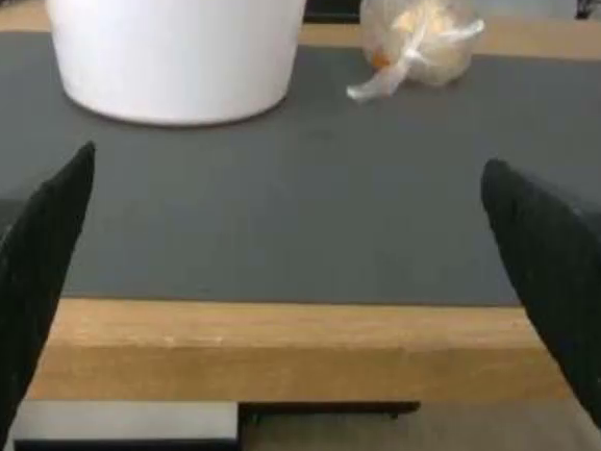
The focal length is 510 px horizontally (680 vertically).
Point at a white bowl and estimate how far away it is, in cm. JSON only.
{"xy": [176, 29], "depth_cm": 34.5}
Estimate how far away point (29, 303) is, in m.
0.10
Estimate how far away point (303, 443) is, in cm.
120.3
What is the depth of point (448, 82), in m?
0.49
